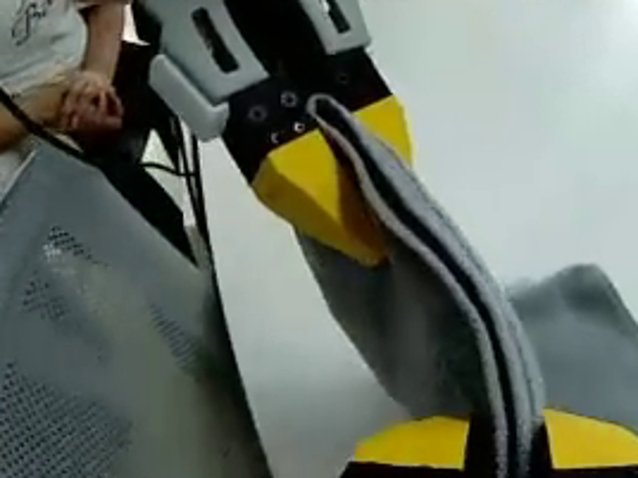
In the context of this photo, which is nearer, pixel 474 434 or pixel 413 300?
pixel 474 434

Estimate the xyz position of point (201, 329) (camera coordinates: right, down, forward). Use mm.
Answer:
(-87, 64, 349)

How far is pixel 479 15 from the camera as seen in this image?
69.4 centimetres

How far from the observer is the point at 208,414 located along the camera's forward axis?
30.4 cm

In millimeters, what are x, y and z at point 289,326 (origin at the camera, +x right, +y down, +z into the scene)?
(-23, 61, 352)

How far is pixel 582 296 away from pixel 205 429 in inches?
11.22

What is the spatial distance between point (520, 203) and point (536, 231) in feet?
0.115

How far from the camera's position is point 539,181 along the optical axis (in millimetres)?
429

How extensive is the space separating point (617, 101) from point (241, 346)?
515mm

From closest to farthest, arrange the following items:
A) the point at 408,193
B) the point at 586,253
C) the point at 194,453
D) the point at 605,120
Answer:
the point at 408,193 → the point at 194,453 → the point at 586,253 → the point at 605,120

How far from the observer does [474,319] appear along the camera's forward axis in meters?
0.112

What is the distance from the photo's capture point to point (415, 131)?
0.491 metres

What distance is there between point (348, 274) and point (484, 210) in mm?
265

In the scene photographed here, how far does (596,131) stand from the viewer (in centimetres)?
47.8

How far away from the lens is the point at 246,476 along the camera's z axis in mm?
284

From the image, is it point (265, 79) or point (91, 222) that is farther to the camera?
point (91, 222)

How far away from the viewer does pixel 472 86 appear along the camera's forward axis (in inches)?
21.43

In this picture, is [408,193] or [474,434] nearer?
[474,434]

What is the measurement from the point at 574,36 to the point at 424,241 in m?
0.694

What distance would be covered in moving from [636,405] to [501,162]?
0.862 feet

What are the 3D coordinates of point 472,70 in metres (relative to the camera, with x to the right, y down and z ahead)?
(0.182, -0.209, 0.570)

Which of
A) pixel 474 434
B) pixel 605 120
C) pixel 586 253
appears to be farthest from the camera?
pixel 605 120

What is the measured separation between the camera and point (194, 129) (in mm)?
153
